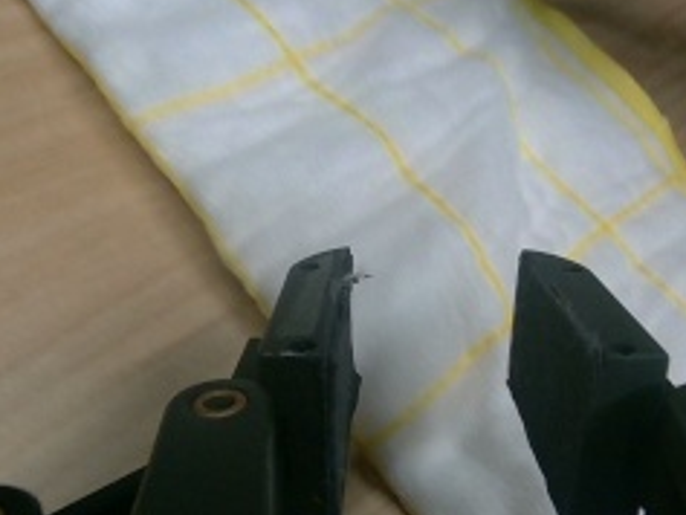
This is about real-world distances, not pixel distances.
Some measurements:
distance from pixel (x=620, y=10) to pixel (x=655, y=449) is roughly 20.7 centimeters
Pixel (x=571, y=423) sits 7.8 centimeters from the camera.
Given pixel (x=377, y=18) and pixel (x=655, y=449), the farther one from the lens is pixel (x=377, y=18).
